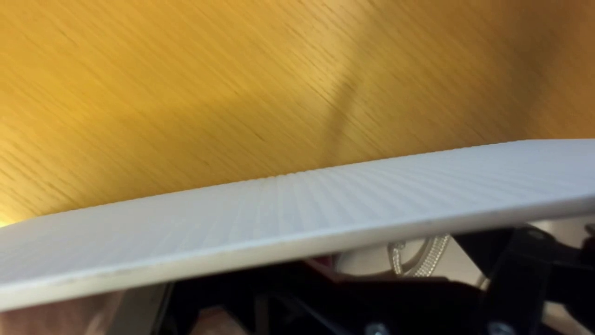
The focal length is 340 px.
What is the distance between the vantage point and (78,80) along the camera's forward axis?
22.3 centimetres

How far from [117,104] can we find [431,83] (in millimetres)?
214

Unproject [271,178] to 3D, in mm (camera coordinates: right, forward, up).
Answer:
(-18, 223, -7)

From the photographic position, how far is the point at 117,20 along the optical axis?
0.221 meters

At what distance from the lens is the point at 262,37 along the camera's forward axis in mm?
229

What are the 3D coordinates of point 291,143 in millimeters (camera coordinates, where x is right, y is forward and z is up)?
(-5, 236, 18)

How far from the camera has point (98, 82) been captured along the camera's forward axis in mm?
224

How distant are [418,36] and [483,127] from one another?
0.264ft

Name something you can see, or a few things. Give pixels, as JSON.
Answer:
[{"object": "whitish woven string", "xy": [432, 256]}]

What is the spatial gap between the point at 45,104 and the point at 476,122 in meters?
0.294

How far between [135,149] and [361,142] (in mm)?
155

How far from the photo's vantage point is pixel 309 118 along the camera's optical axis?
0.774 feet

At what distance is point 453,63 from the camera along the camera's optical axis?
0.785ft

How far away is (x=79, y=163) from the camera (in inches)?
8.96

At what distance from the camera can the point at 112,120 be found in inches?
8.93
